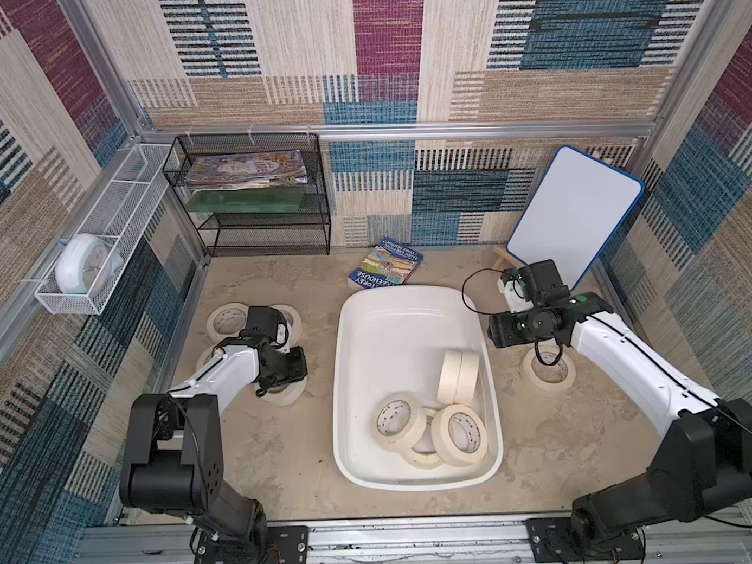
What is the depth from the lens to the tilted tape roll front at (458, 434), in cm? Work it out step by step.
Edges: (458, 403), (458, 466)
Physical span ≈ 12.1 cm
Span in pixels = 466 - 403 = 63 px
Focal length ≈ 410 px
Distance from the camera = focal length · physical span / span in pixels = 410 · 12.1 / 63 = 78.7 cm
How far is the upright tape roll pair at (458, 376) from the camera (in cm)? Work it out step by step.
Edges: (453, 403), (462, 350)
Physical span ≈ 11.2 cm
Span in pixels = √((462 - 453)² + (403 - 350)²) = 54 px
Distance from the camera = focal length · physical span / span in pixels = 410 · 11.2 / 54 = 85.0 cm
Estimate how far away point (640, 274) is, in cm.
107.8
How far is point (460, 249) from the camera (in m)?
1.277
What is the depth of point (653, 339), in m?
1.029
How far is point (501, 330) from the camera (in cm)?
77.7
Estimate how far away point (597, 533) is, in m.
0.645
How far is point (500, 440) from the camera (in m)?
0.786
